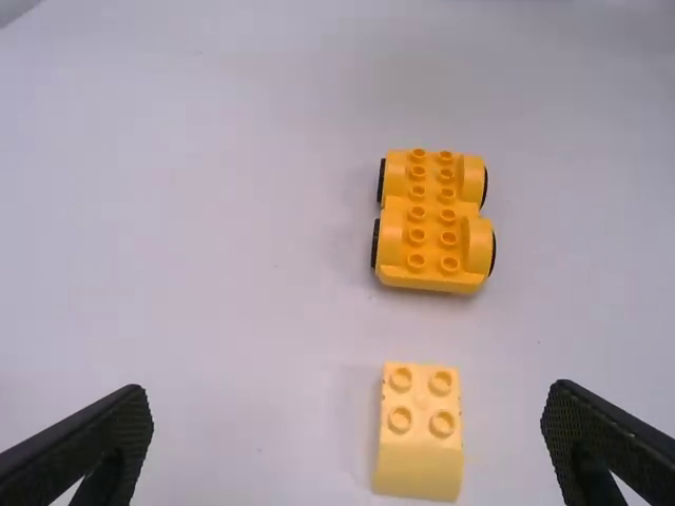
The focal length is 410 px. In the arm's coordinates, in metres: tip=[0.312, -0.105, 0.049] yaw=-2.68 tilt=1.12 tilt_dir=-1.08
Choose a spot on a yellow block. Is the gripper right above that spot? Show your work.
Yellow block: pixel (420, 455)
Spot straight below the gripper: (363, 478)
Gap right in the picture ≈ 0.022 m
Gap up in the picture ≈ 0.004 m
Picture right, in the arm's axes = (cos(yaw), sin(yaw)) = (cos(-2.68), sin(-2.68)) = (-0.895, -0.445)
Picture up, in the arm's axes = (-sin(yaw), cos(yaw)) = (0.445, -0.895)
Move = gap right × picture right + gap up × picture up = 0.022 × (-0.895, -0.445) + 0.004 × (0.445, -0.895) = (-0.018, -0.013) m
New position = tip + move = (0.312, -0.105) + (-0.018, -0.013) = (0.294, -0.118) m
Length of the move = √((-0.018)² + (-0.013)²) = 0.022 m
Lined up (within 0.02 m)? 0.022 ≥ 0.02, so no
